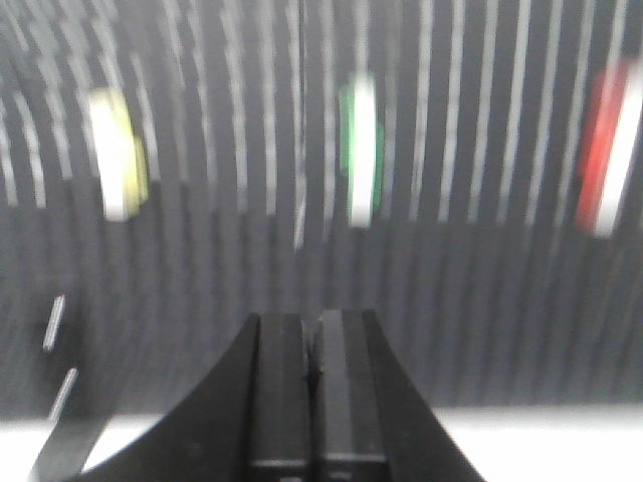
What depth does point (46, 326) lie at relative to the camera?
11.45 inches

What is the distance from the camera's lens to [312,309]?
11.38 inches

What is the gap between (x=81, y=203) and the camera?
276 mm

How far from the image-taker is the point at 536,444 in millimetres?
306

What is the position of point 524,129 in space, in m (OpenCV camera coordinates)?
(0.115, -0.050, 0.271)

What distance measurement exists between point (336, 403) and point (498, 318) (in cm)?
23.6

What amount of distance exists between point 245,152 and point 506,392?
0.687 feet

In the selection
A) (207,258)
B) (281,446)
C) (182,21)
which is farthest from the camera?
(207,258)

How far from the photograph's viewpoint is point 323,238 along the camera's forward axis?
0.919 ft

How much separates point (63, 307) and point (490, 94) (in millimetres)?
269

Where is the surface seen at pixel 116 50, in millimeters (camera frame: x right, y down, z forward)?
(-104, -90, 262)

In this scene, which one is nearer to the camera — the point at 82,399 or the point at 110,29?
the point at 110,29

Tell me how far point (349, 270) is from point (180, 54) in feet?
0.490

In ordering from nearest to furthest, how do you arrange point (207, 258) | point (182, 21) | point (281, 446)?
point (281, 446) < point (182, 21) < point (207, 258)

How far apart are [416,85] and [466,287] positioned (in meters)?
0.118

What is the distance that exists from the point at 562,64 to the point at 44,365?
338 millimetres

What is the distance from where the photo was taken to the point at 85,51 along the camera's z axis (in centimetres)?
26.2

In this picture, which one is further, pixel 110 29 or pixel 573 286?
pixel 573 286

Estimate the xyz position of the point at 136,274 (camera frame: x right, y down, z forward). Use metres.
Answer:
(-0.101, 0.031, 0.285)

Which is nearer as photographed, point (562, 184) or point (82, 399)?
point (562, 184)

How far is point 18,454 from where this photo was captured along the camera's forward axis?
1.002ft

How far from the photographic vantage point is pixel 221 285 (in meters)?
0.286

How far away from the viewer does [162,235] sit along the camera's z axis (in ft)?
0.919
